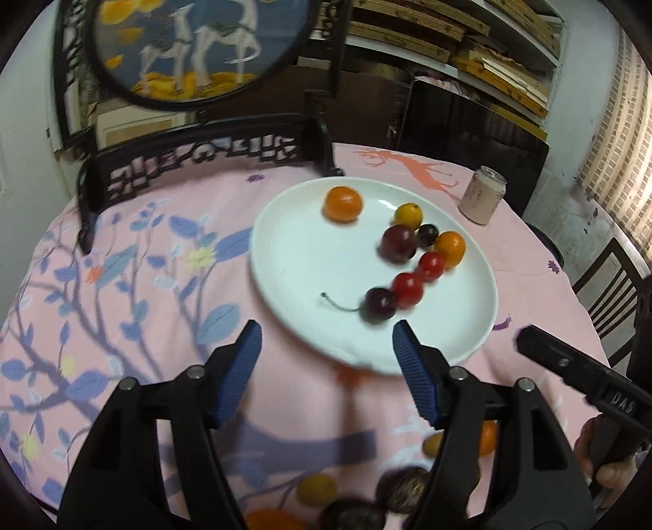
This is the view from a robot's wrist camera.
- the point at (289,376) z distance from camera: 167 millimeters
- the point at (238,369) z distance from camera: 87 millimeters
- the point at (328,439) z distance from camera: 138 millimeters
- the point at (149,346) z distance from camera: 156 millimeters
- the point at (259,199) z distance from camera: 312 millimeters
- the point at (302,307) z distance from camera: 201 millimeters
